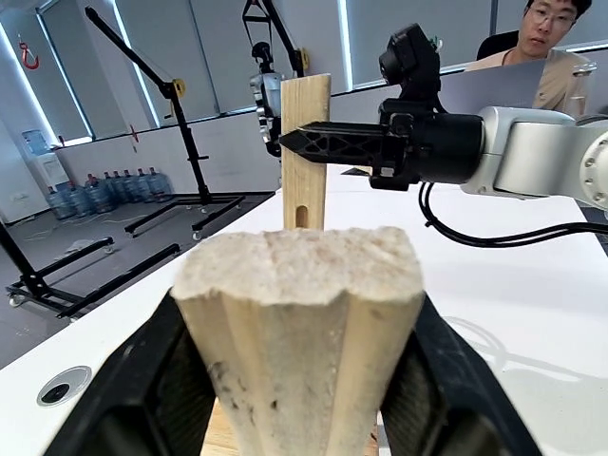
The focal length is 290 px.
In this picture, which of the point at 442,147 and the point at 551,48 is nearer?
the point at 442,147

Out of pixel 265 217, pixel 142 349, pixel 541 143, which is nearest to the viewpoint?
pixel 142 349

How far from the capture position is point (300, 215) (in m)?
0.240

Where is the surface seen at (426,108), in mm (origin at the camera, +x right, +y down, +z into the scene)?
(83, -96, 198)

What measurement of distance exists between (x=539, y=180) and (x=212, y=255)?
0.736 feet

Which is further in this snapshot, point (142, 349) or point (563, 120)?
point (563, 120)

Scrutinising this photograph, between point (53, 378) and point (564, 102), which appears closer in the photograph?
point (53, 378)

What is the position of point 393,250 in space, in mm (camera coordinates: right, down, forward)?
(19, 0, 61)

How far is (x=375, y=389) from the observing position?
64mm

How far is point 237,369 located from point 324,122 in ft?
0.625

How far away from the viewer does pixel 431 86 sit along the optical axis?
0.640ft

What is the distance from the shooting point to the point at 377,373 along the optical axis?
0.061m

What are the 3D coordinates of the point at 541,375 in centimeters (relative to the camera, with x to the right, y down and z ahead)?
(21.4, 11.5, 25.9)

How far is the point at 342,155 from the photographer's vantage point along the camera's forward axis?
203 mm

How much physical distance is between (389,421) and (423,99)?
204 mm

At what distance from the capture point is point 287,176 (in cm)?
22.7

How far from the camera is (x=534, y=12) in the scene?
0.860 metres

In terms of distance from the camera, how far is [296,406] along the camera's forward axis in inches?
2.55

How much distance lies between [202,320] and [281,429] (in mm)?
35

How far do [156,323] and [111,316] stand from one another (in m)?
0.439

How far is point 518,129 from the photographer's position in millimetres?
187

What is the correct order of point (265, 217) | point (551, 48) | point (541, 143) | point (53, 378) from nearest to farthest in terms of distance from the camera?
1. point (541, 143)
2. point (53, 378)
3. point (265, 217)
4. point (551, 48)

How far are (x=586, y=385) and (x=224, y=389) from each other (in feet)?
1.076
